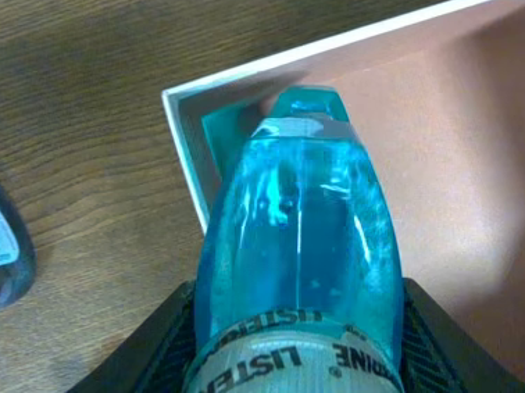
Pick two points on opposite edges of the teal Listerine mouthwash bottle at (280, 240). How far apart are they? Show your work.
True span ≈ 3.5 cm
Opposite edges: (204, 240), (395, 240)
Span in the image = 395 - 204 = 191 px
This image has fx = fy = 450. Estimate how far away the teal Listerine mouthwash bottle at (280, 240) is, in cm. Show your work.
Distance from the camera = focal length · true span / span in the image = 450 · 3.5 / 191 = 8.2 cm
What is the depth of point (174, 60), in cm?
23.8
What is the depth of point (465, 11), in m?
0.164
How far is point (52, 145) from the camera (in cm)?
23.2
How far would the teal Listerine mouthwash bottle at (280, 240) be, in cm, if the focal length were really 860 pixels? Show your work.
Distance from the camera = focal length · true span / span in the image = 860 · 3.5 / 191 = 15.8 cm
